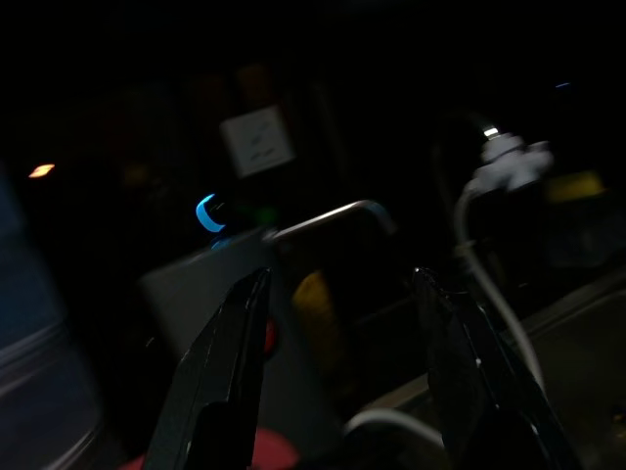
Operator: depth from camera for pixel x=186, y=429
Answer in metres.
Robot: I'd estimate 0.062 m.
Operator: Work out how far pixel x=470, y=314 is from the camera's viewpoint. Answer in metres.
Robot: Roughly 0.080 m from the viewpoint.
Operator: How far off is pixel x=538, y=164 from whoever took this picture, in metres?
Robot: The camera is 0.415 m from pixel x=538, y=164.
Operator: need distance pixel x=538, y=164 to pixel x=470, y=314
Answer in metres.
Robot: Close to 0.406 m.
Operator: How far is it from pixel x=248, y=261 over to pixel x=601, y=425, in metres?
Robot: Close to 0.563 m.
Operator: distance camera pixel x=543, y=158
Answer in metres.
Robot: It's roughly 0.419 m from the lens.
